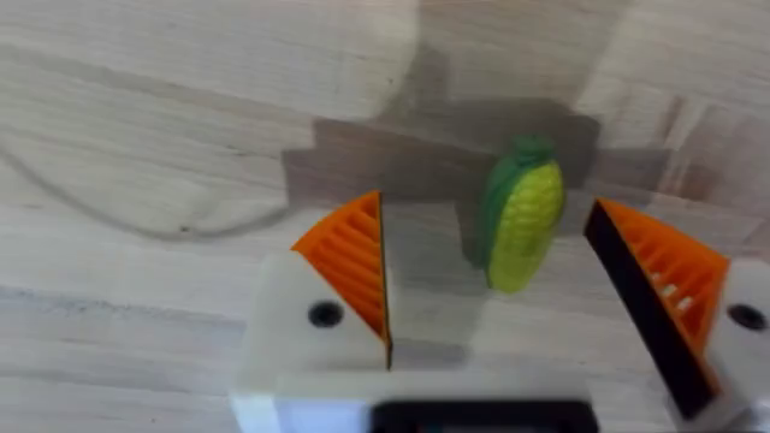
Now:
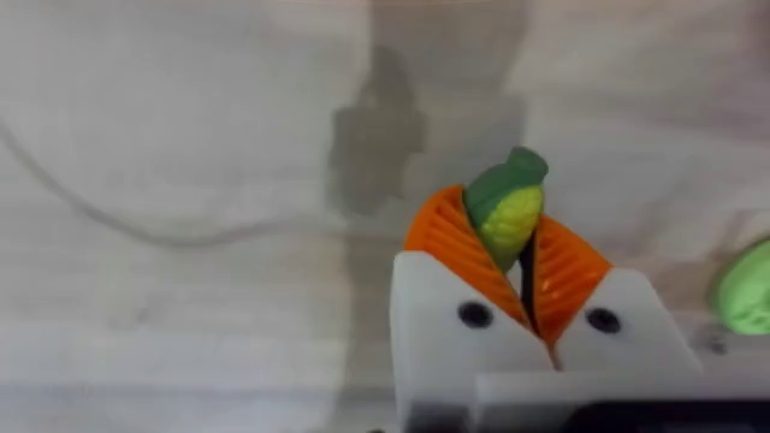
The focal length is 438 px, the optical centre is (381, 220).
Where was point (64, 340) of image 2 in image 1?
[97, 232]
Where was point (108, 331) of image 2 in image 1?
[153, 227]
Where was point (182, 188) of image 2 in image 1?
[270, 33]
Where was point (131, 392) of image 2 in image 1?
[176, 306]
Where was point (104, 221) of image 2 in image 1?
[156, 72]
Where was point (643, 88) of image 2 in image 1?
out of view
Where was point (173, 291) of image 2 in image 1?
[241, 185]
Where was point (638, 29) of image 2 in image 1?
out of view
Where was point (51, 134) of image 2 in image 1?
out of view
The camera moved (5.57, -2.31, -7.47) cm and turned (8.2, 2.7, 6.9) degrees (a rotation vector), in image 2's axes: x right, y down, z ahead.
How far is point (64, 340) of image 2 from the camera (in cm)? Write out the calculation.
Match in image 1: (97, 232)
Lens distortion: small
Corrected for the turn = (97, 232) rotated by (-8.2, -2.7, -6.9) degrees = (68, 334)
Shift in y = 334 - 340 = -6 px, too small to triangulate
Depth ≈ 27.8 cm
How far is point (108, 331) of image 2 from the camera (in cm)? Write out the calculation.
Match in image 1: (153, 227)
Lens distortion: small
Corrected for the turn = (153, 227) rotated by (-8.2, -2.7, -6.9) degrees = (128, 321)
Shift in x = 128 - 108 = 20 px
Pixels from centre = 128 - 381 = -253 px
Depth = (focal length * move right - pixels from centre * move ahead) / shift = (438 * 5.57 - (-253) * (-7.47)) / 20 = (2439.66 - 1889.91) / 20 = 549.75 / 20 = 27.5 cm
